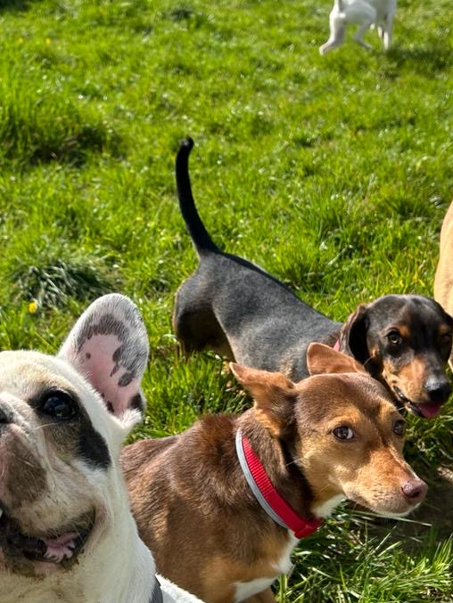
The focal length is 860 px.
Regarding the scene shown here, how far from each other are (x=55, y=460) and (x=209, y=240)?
3.20m

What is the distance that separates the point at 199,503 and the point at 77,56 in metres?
6.83

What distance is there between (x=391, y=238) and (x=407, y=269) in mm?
403

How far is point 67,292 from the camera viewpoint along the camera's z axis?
4.67 meters

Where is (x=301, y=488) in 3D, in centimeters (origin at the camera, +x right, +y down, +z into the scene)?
(25, 64, 295)

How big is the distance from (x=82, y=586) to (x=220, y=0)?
12063 mm

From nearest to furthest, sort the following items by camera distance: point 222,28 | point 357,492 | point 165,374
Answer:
point 357,492
point 165,374
point 222,28

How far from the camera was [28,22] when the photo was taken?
9.58 meters

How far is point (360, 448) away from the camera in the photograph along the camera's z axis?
282 centimetres

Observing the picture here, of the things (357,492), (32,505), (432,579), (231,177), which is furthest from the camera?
(231,177)

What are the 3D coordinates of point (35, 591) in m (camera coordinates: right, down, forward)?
(-0.34, 0.52, 1.52)

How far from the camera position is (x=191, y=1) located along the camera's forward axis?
11.7 m

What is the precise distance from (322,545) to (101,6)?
8786 millimetres

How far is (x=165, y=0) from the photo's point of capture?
11.4 meters

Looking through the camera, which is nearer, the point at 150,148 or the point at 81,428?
the point at 81,428

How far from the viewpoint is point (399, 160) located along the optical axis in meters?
6.61

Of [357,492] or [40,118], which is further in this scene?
[40,118]

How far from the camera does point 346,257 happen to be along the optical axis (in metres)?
5.36

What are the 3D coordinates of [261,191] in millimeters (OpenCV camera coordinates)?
(243, -790, 6145)

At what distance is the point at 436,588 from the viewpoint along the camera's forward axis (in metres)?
3.29

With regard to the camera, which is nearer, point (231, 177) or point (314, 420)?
point (314, 420)

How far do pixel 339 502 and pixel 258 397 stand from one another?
0.46 m

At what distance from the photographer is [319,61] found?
9.81m
